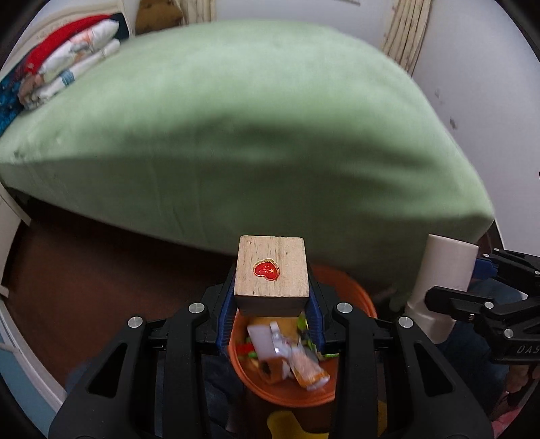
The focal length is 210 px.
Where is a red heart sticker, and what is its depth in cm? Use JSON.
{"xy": [267, 270], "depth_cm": 9.7}
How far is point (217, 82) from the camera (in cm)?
18.7
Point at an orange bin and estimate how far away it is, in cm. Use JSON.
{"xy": [348, 294], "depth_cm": 34.1}
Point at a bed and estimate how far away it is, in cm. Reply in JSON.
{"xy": [253, 135], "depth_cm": 17.9}
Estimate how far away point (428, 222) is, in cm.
19.5
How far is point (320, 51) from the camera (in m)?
0.325
